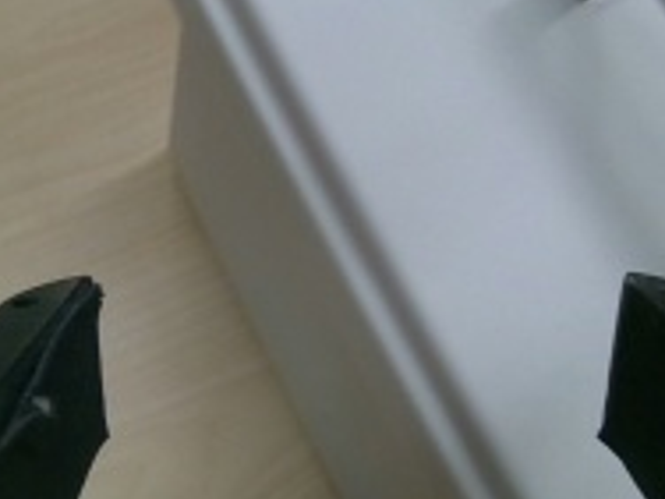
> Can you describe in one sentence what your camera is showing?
A blurry close-up shows a pale grey, box-like object with a ridged edge on a light wood-grain surface, with my black gripper fingers at the left and right edges.
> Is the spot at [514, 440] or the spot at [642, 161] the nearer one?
The spot at [514, 440]
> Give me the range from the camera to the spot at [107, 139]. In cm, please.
Around 30.1 centimeters
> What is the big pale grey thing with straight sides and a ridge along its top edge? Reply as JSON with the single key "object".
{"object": "box-like object"}
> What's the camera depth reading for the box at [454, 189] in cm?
Around 16.9 centimeters
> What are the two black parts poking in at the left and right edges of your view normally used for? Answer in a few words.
gripping and holding objects
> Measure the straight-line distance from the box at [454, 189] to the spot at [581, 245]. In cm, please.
Around 3.2 centimeters
